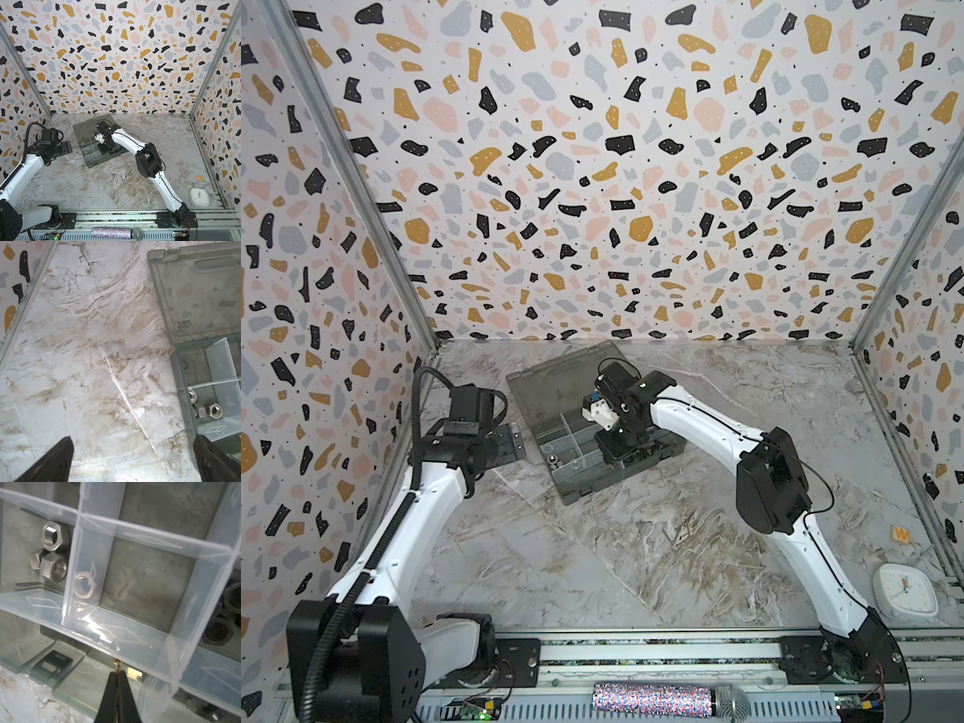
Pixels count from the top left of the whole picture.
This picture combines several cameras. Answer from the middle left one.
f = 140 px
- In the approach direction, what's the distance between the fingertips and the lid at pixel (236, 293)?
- ~26.0 centimetres.
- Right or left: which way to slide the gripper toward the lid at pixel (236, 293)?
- Right.
